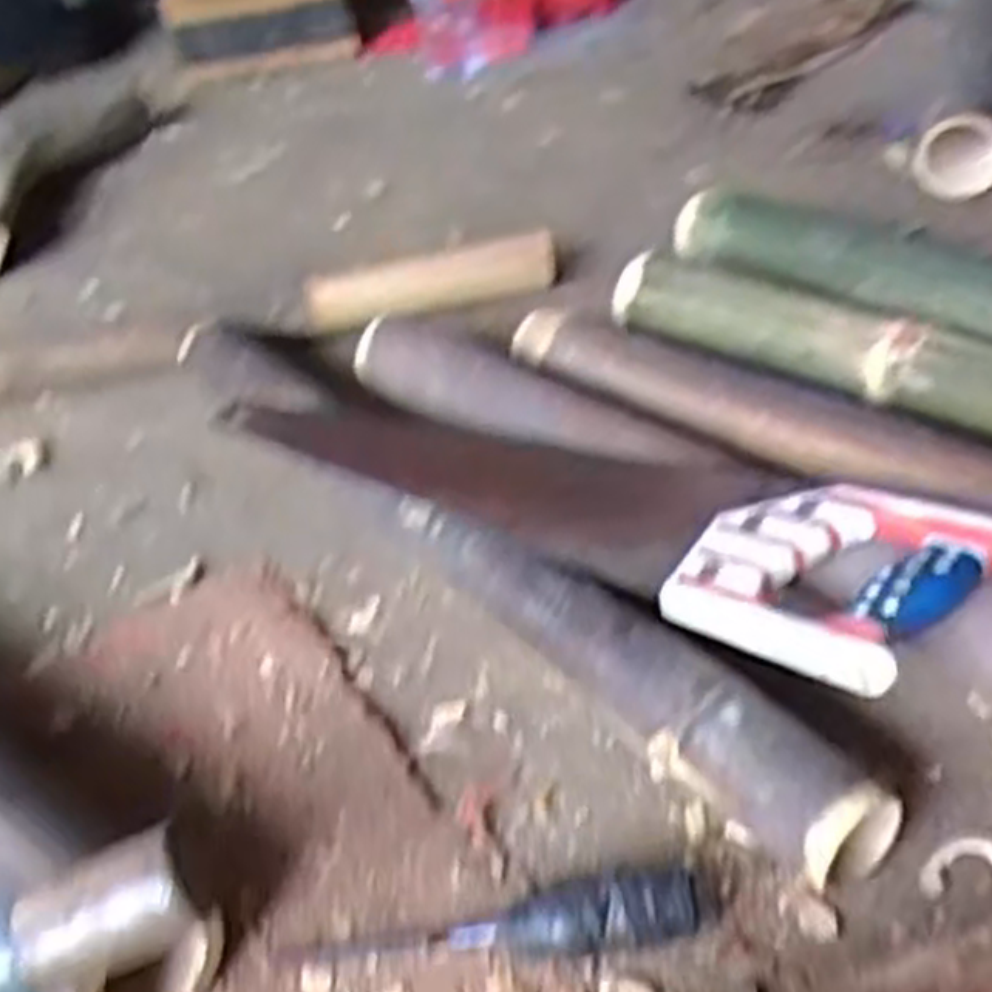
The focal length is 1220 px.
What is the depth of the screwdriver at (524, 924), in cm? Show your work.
Opposite edges: (281, 960), (704, 897)
True span parallel to the image plane ≈ 19.9 cm
Span in the image = sqrt((704 - 281)^2 + (960 - 897)^2) = 428 px
Distance from the camera = focal length * true span / span in the image = 1220 * 19.9 / 428 = 56.7 cm
